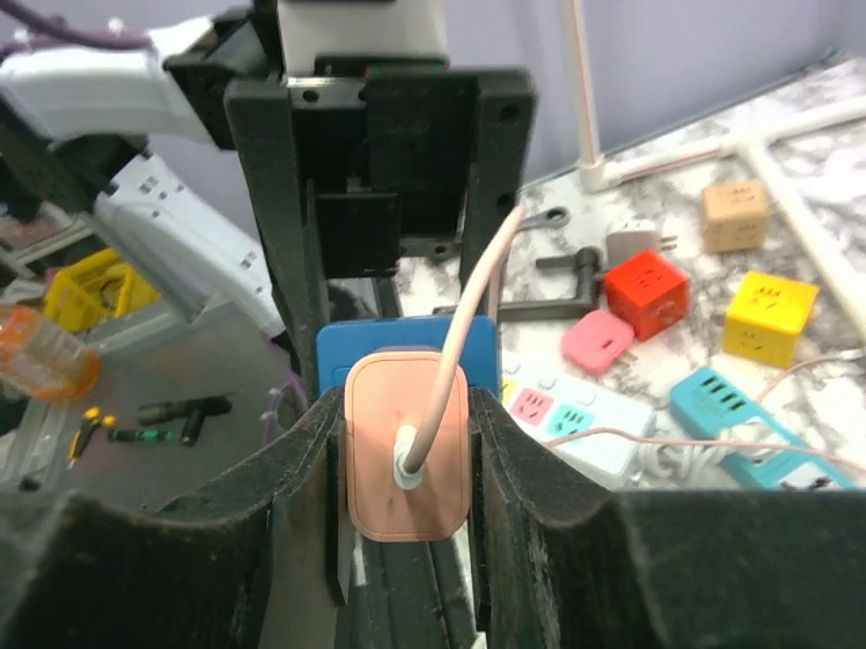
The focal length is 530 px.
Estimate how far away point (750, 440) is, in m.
0.40
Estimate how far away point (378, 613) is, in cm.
46.8
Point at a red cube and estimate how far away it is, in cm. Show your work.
Position in the image: (644, 290)
Opposite edges: (614, 314), (681, 273)
Apparent span = √((681 − 614)² + (314 − 273)²) = 79 px
Physical span ≈ 7.7 cm
Distance = focal length × physical span ÷ apparent span = 530 × 7.7 ÷ 79 = 51.7 cm
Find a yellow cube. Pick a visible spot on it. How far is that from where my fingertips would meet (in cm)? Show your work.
Where the fingertips would meet: at (414, 397), depth ≈ 14.9 cm
Yellow cube: at (767, 314), depth ≈ 46.2 cm
Forward = object depth − fingertip depth = 46.2 − 14.9 = 31.3 cm
Right of the fingertips ≈ 29.7 cm
Down from the fingertips ≈ -3.1 cm
Straight-line distance = √(forward² + right² + down²) = √(31.3² + 29.7² + (-3.1)²) = 43.3 cm
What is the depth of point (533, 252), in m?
0.69
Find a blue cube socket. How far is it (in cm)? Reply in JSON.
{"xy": [344, 344], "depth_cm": 17.0}
